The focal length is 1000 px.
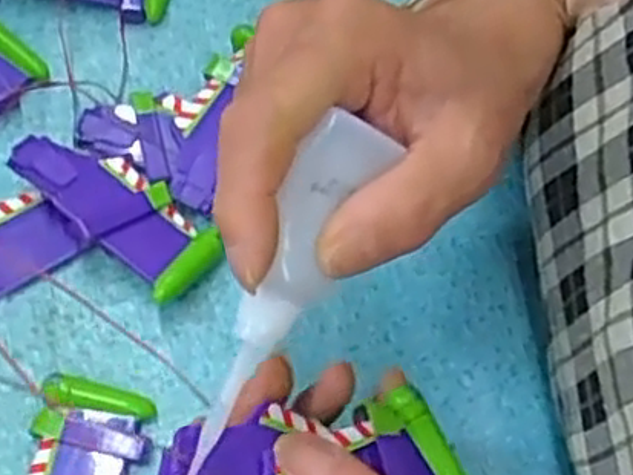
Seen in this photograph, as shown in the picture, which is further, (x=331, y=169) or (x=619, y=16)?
(x=619, y=16)

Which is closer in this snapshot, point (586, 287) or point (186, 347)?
point (586, 287)

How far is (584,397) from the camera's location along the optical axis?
1.014 ft

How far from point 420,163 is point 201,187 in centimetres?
17.0

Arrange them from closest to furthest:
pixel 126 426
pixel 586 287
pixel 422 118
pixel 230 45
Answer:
pixel 422 118, pixel 586 287, pixel 126 426, pixel 230 45

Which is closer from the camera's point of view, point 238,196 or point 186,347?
point 238,196

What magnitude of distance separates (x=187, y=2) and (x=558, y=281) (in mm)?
232

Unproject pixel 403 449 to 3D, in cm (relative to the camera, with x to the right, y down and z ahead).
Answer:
(2.7, 6.7, 31.6)

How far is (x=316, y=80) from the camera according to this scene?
25.0cm

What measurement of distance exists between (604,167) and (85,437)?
0.692 ft

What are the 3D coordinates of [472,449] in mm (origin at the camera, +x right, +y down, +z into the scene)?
(61, 83, 394)

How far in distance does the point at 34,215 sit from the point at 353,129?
0.195m

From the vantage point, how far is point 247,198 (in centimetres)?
24.5

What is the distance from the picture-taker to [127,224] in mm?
400

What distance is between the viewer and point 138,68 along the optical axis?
1.464ft

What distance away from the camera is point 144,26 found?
0.453 m

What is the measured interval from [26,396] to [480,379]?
0.180m

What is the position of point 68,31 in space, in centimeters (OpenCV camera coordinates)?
(-11.4, -9.5, 45.1)

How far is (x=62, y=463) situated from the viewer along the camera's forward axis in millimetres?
370

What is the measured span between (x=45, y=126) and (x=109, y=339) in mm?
104

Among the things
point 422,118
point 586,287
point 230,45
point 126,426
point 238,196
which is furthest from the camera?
point 230,45

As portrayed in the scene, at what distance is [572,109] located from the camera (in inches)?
12.66

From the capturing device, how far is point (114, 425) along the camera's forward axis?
378mm
